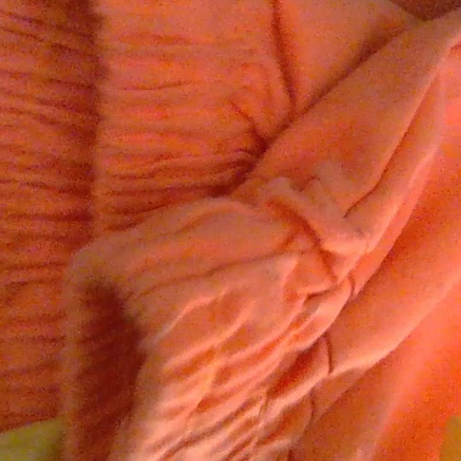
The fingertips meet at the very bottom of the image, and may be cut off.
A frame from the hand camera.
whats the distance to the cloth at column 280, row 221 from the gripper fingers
4.7 cm
